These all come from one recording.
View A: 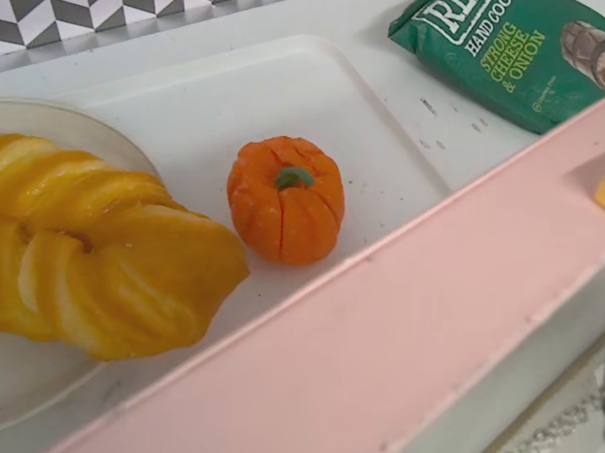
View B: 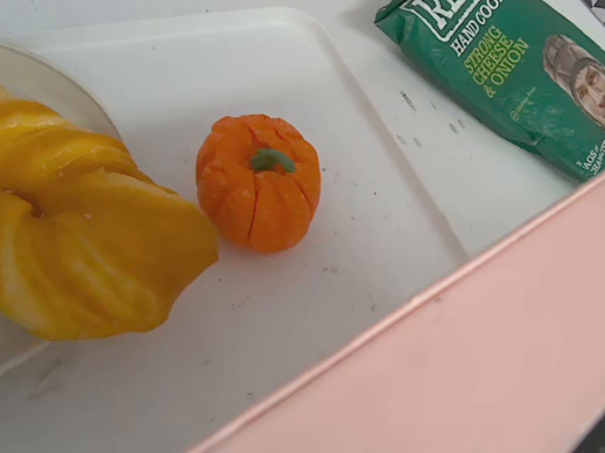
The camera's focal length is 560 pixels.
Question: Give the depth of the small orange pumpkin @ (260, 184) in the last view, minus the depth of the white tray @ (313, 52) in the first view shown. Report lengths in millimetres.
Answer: -171 millimeters.

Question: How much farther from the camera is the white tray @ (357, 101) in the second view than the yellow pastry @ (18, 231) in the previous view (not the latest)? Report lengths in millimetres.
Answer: 167 millimeters.

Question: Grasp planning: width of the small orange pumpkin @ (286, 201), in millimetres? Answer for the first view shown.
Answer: 68 millimeters.

